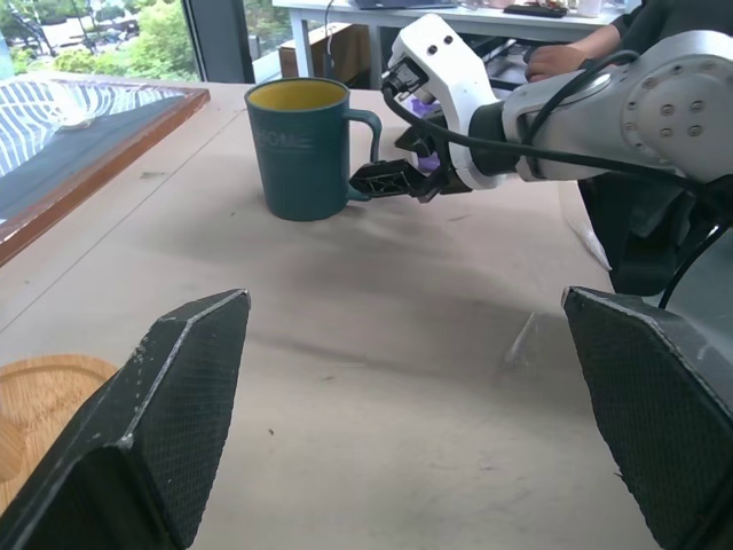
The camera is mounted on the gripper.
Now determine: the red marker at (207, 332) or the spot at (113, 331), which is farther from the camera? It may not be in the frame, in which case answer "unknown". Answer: unknown
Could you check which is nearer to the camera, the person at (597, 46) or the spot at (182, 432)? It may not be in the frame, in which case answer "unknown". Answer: The spot at (182, 432).
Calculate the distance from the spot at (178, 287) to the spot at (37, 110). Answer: 38.9 cm.
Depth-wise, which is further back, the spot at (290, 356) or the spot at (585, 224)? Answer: The spot at (585, 224).
